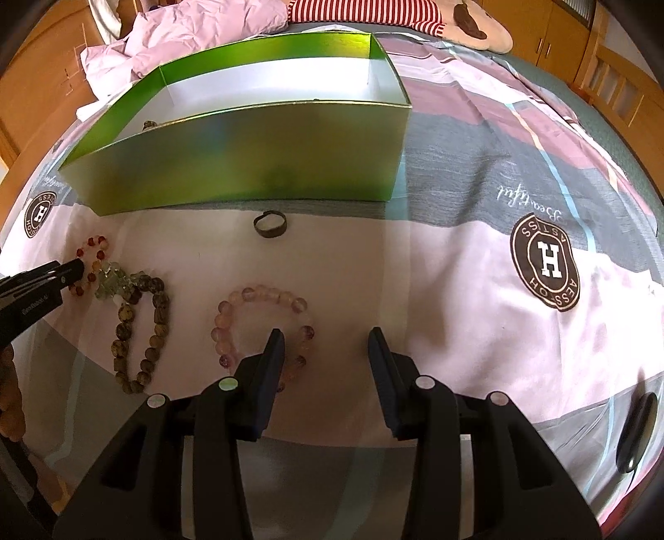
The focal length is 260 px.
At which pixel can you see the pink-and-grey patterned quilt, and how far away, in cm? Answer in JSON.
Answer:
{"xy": [477, 257], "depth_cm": 14.2}

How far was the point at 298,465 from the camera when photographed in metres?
0.096

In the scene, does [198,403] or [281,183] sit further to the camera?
[281,183]

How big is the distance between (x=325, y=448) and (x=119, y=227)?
0.739 feet

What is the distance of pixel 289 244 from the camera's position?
151 millimetres

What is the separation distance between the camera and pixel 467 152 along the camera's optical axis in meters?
0.191

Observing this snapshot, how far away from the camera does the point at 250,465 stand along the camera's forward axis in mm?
95

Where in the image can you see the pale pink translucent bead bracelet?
[250,296]

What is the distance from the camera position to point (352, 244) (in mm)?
150

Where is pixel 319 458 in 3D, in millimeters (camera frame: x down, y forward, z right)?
(89, 97, -4)

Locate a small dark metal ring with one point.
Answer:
(269, 224)

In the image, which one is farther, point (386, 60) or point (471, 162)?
point (471, 162)

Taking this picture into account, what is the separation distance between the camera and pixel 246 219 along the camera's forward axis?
16.1 cm

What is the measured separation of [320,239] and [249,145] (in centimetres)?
6.9

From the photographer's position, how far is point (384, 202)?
16.4 cm

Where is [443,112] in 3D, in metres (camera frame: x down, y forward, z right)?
(-0.176, 0.225, 0.130)

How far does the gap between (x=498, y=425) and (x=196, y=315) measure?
150mm

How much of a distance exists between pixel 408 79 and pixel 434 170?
0.213 meters

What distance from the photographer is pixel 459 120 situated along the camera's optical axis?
8.56 inches

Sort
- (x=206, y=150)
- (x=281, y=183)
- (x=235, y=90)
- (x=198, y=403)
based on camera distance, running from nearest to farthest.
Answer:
(x=198, y=403)
(x=206, y=150)
(x=281, y=183)
(x=235, y=90)

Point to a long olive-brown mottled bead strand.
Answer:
[159, 315]
